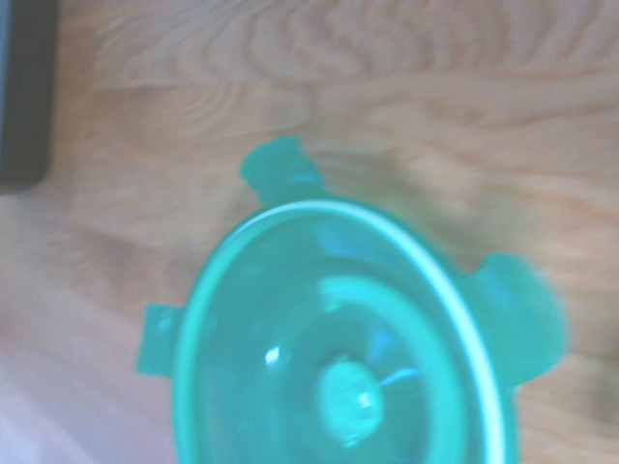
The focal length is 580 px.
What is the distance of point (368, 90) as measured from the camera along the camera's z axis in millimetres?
237

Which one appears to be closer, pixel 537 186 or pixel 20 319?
pixel 537 186

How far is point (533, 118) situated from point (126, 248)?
258mm

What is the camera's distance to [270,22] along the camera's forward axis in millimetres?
282

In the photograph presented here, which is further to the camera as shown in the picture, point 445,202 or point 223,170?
point 223,170

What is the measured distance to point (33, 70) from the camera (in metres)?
0.438

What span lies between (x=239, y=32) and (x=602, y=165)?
191 mm

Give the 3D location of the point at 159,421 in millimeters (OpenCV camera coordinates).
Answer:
(-84, 108, 326)

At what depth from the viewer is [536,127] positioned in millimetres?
190

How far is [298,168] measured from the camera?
26.3cm

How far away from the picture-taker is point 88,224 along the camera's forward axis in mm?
402

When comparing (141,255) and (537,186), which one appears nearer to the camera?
(537,186)

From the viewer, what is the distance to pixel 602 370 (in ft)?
0.570

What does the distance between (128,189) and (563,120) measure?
26.5cm

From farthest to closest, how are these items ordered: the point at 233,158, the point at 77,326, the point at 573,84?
1. the point at 77,326
2. the point at 233,158
3. the point at 573,84

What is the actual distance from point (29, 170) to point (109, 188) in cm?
10.0

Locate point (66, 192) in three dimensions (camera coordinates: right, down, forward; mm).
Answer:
(-178, -25, 430)

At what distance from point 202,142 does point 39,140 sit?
0.197m

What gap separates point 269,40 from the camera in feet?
0.924

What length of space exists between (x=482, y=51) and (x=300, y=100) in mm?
87

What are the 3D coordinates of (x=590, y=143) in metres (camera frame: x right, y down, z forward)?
(0.084, -0.025, 0.178)

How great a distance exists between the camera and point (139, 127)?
0.361 metres

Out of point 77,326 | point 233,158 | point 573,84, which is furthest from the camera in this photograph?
point 77,326
